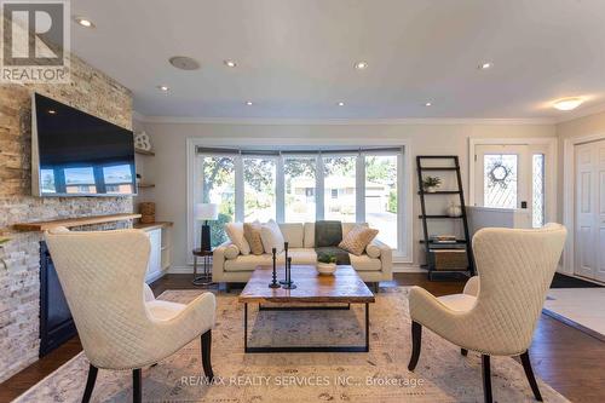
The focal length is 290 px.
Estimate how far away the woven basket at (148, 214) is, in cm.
435.9
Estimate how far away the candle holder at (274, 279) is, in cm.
257.3
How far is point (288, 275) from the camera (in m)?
2.611
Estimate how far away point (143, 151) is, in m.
4.344
